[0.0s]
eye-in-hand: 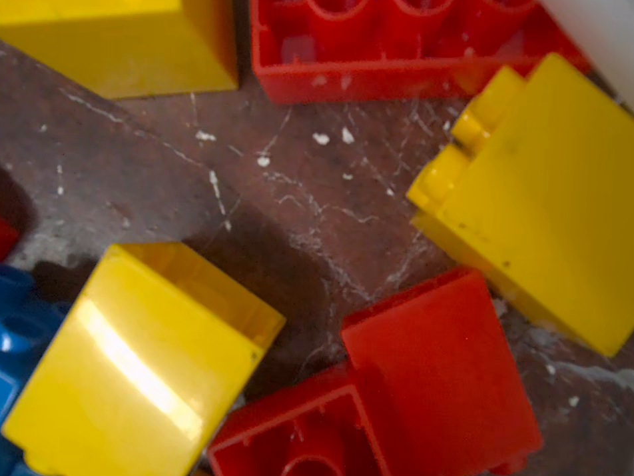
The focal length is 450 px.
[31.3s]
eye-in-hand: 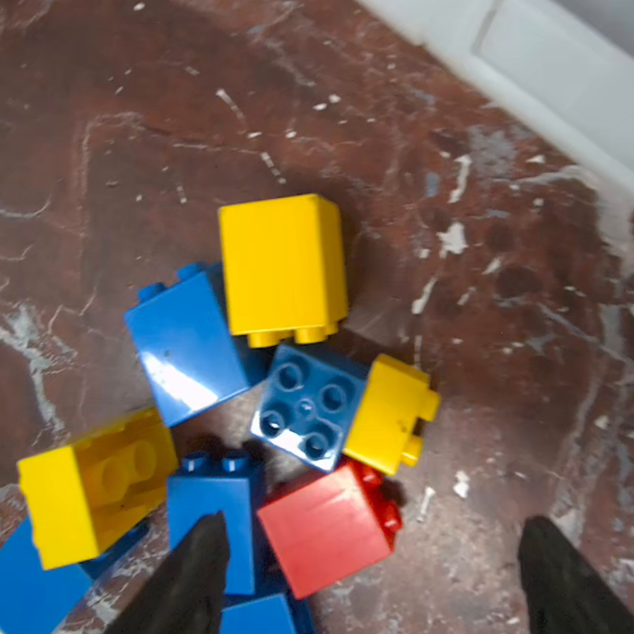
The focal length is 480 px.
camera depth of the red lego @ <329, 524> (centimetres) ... 16.3
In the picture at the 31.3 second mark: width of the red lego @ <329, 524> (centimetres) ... 4.3
